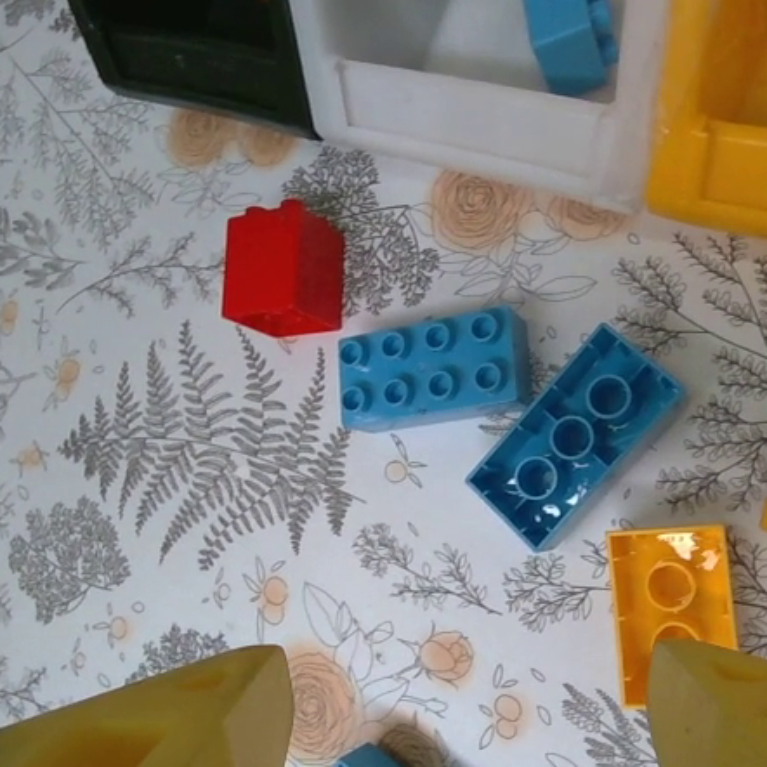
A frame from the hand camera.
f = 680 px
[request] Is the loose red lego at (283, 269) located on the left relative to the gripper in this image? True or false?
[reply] true
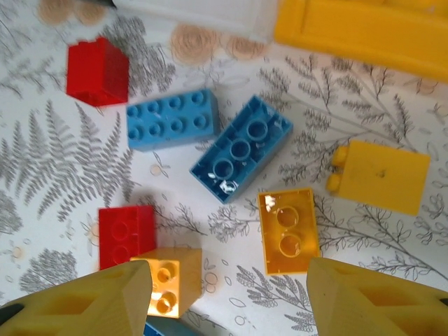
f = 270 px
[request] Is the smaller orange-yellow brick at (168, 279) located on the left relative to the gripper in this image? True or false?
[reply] true
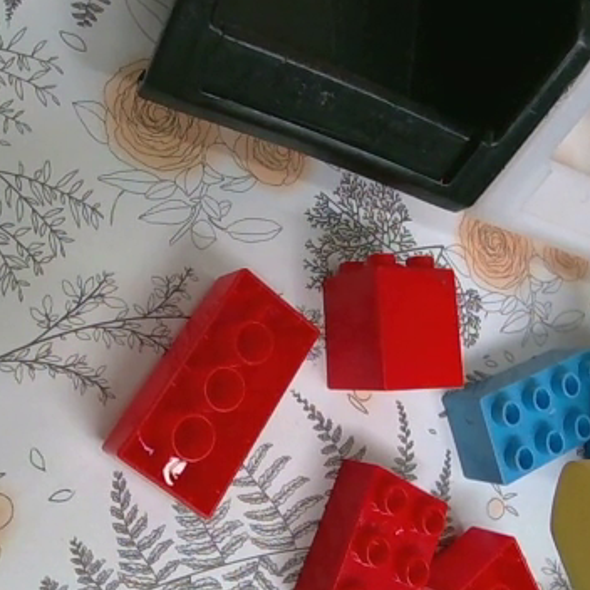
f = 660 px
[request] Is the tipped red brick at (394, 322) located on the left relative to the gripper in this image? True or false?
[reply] false
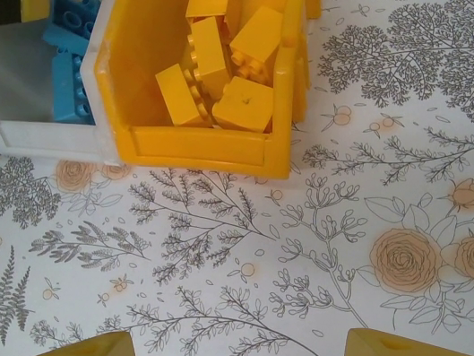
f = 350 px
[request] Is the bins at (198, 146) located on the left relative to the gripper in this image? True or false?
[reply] true
